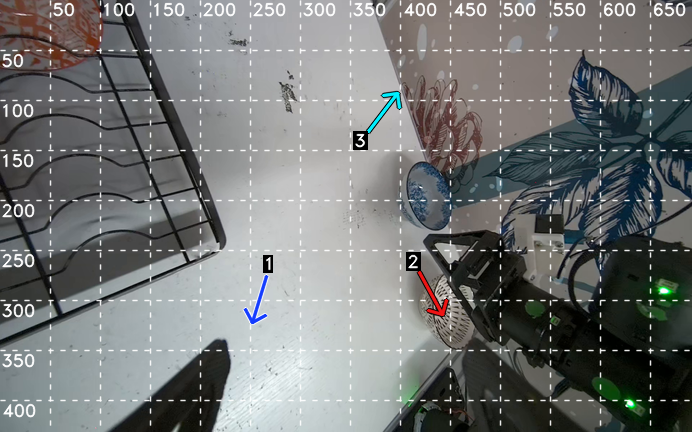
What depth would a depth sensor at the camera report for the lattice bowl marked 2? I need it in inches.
about 16.4 in
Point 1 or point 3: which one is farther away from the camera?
point 3
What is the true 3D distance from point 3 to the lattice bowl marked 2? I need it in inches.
about 16.8 in
